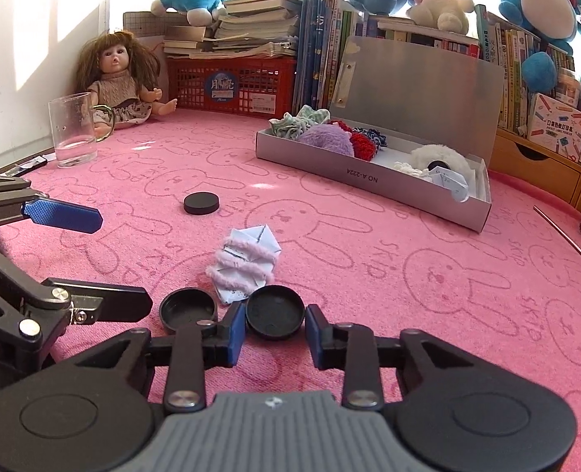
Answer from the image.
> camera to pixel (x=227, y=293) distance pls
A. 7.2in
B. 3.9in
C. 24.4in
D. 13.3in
A.
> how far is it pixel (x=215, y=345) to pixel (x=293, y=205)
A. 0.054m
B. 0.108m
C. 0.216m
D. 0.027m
C.
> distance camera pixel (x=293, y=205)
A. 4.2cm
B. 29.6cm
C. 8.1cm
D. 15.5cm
B.
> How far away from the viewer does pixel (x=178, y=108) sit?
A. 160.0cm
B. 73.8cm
B.
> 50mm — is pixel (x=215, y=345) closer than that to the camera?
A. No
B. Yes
A.
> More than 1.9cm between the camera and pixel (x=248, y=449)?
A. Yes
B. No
A.
